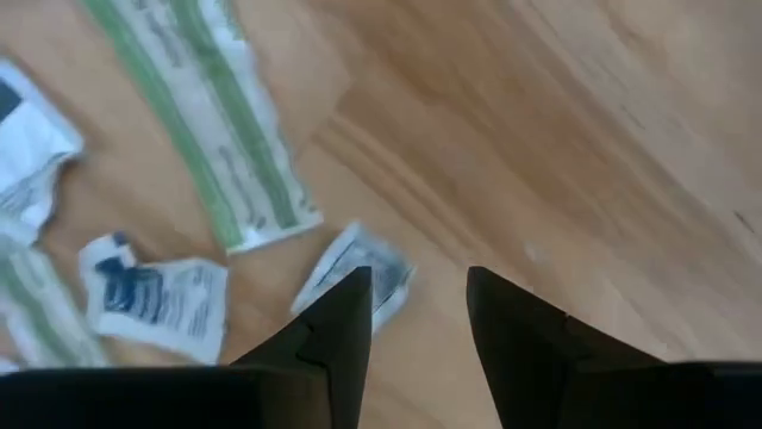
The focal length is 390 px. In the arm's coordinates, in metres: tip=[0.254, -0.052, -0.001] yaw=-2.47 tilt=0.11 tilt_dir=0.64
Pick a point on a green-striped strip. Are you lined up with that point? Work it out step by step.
Green-striped strip: pixel (133, 55)
Going straight down, the gripper lands at: (427, 258)
Error right in the picture ≈ -0.081 m
Error up in the picture ≈ 0.059 m
Picture right, in the arm's axes = (cos(yaw), sin(yaw)) = (cos(-2.47), sin(-2.47)) = (-0.783, -0.622)
Picture up, in the arm's axes = (-sin(yaw), cos(yaw)) = (0.622, -0.783)
Move = error right · picture right + error up · picture up = -0.081 · (-0.783, -0.622) + 0.059 · (0.622, -0.783) = (0.100, 0.004) m
Goal = tip + move = (0.254, -0.052) + (0.100, 0.004) = (0.354, -0.048) m
Distance to move = √(0.100² + 0.004²) = 0.100 m
Lined up (within 0.02 m)? 0.100 ≥ 0.02, so no
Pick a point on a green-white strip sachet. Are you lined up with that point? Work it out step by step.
Green-white strip sachet: pixel (186, 55)
Going straight down, the gripper lands at: (427, 258)
Error right in the picture ≈ -0.066 m
Error up in the picture ≈ 0.060 m
Picture right, in the arm's axes = (cos(yaw), sin(yaw)) = (cos(-2.47), sin(-2.47)) = (-0.783, -0.622)
Picture up, in the arm's axes = (-sin(yaw), cos(yaw)) = (0.622, -0.783)
Move = error right · picture right + error up · picture up = -0.066 · (-0.783, -0.622) + 0.060 · (0.622, -0.783) = (0.089, -0.006) m
Goal = tip + move = (0.254, -0.052) + (0.089, -0.006) = (0.343, -0.058) m
Distance to move = √(0.089² + (-0.006)²) = 0.089 m
Lined up (within 0.02 m)? 0.089 ≥ 0.02, so no
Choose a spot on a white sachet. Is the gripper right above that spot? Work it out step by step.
White sachet: pixel (155, 302)
Going straight down, the gripper lands at: (427, 258)
Error right in the picture ≈ -0.092 m
Error up in the picture ≈ -0.019 m
Picture right, in the arm's axes = (cos(yaw), sin(yaw)) = (cos(-2.47), sin(-2.47)) = (-0.783, -0.622)
Picture up, in the arm's axes = (-sin(yaw), cos(yaw)) = (0.622, -0.783)
Move = error right · picture right + error up · picture up = -0.092 · (-0.783, -0.622) + (-0.019) · (0.622, -0.783) = (0.060, 0.072) m
Goal = tip + move = (0.254, -0.052) + (0.060, 0.072) = (0.314, 0.020) m
Distance to move = √(0.060² + 0.072²) = 0.094 m
Lined up (within 0.02 m)? 0.094 ≥ 0.02, so no
